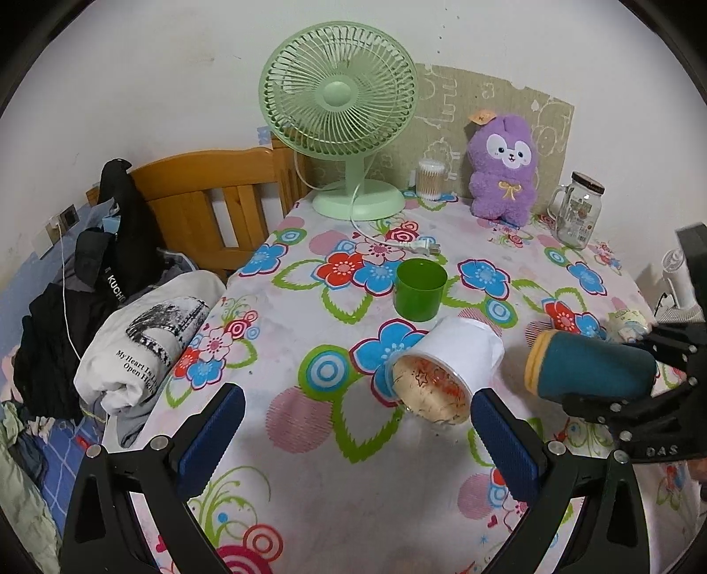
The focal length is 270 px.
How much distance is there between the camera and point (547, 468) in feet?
0.19

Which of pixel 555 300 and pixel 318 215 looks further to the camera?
pixel 318 215

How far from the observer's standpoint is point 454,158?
0.48 meters

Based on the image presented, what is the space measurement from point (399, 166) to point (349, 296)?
37.0 centimetres

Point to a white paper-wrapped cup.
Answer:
(442, 375)

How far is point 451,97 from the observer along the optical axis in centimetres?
38.6

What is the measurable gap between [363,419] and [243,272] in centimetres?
25.4

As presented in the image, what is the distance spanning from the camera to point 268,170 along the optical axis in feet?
1.73

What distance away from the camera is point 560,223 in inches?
15.65

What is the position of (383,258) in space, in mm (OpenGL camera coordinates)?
(38, 67, -361)

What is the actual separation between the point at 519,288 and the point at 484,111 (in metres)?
0.37

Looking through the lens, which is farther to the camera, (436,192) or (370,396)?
(436,192)

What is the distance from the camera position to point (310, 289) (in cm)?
32.0

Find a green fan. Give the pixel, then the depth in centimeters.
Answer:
(340, 119), 29.3 centimeters

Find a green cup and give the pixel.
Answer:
[420,289]

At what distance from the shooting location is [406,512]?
0.15m

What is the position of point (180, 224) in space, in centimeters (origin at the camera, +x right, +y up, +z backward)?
(-53.8, 25.6, -67.8)

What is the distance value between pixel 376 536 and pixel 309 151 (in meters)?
0.45

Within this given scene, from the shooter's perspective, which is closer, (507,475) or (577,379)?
(507,475)

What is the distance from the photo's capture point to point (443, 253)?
14.63 inches
